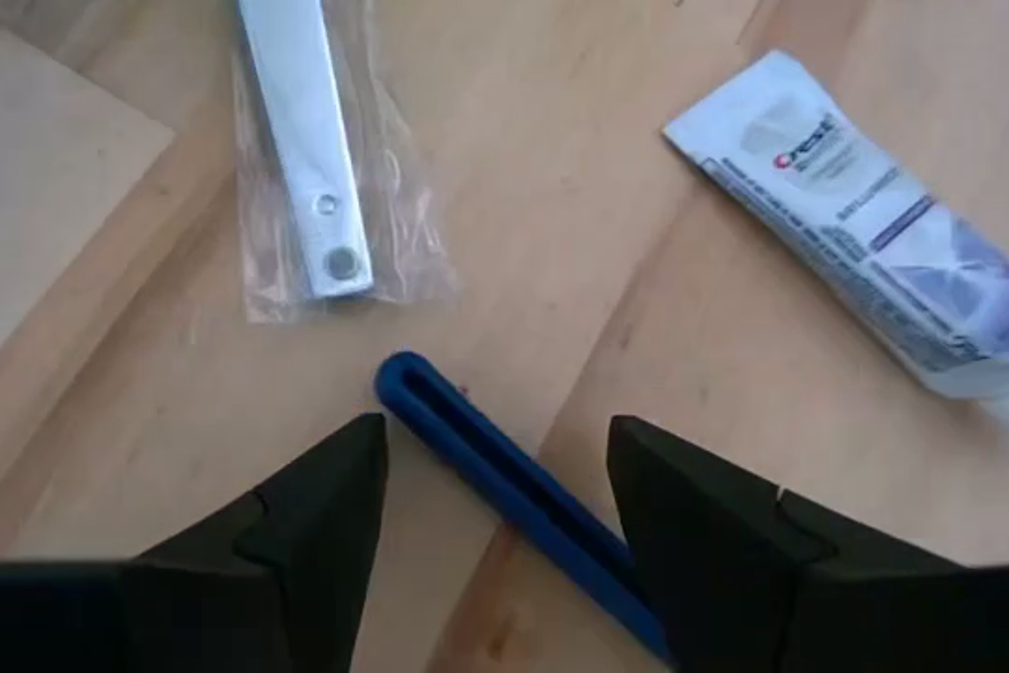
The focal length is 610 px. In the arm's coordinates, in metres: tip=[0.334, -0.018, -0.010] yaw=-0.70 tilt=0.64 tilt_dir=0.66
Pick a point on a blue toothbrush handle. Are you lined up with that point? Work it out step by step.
Blue toothbrush handle: pixel (479, 458)
Where the gripper would land, going straight down: (500, 448)
Offset right in the picture: about -0.004 m
Offset up in the picture: about -0.002 m
Picture right, in the arm's axes = (cos(yaw), sin(yaw)) = (cos(-0.70), sin(-0.70)) = (0.765, -0.644)
Picture up, in the arm's axes = (-sin(yaw), cos(yaw)) = (0.644, 0.765)
Move = offset right * picture right + offset up * picture up = -0.004 * (0.765, -0.644) + (-0.002) * (0.644, 0.765) = (-0.004, 0.001) m
Goal = tip + move = (0.334, -0.018) + (-0.004, 0.001) = (0.330, -0.017) m
Distance to move = sqrt((-0.004)^2 + 0.001^2) = 0.004 m
Lined up (within 0.02 m)? 0.004 < 0.02, so yes
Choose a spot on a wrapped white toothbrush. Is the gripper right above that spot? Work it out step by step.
Wrapped white toothbrush: pixel (311, 152)
Where the gripper would land, going straight down: (500, 448)
Offset right in the picture: about -0.037 m
Offset up in the picture: about 0.055 m
Picture right, in the arm's axes = (cos(yaw), sin(yaw)) = (cos(-0.70), sin(-0.70)) = (0.765, -0.644)
Picture up, in the arm's axes = (-sin(yaw), cos(yaw)) = (0.644, 0.765)
Move = offset right * picture right + offset up * picture up = -0.037 * (0.765, -0.644) + 0.055 * (0.644, 0.765) = (0.007, 0.066) m
Goal = tip + move = (0.334, -0.018) + (0.007, 0.066) = (0.341, 0.048) m
Distance to move = sqrt(0.007^2 + 0.066^2) = 0.066 m
Lined up (within 0.02 m)? 0.066 >= 0.02, so no
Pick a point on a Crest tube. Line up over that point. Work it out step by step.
Crest tube: pixel (862, 197)
Where the gripper would land, going straight down: (500, 448)
Offset right in the picture: about 0.073 m
Offset up in the picture: about 0.050 m
Picture right, in the arm's axes = (cos(yaw), sin(yaw)) = (cos(-0.70), sin(-0.70)) = (0.765, -0.644)
Picture up, in the arm's axes = (-sin(yaw), cos(yaw)) = (0.644, 0.765)
Move = offset right * picture right + offset up * picture up = 0.073 * (0.765, -0.644) + 0.050 * (0.644, 0.765) = (0.088, -0.009) m
Goal = tip + move = (0.334, -0.018) + (0.088, -0.009) = (0.422, -0.027) m
Distance to move = sqrt(0.088^2 + (-0.009)^2) = 0.088 m
Lined up before the move (within 0.02 m)? 0.088 >= 0.02, so no
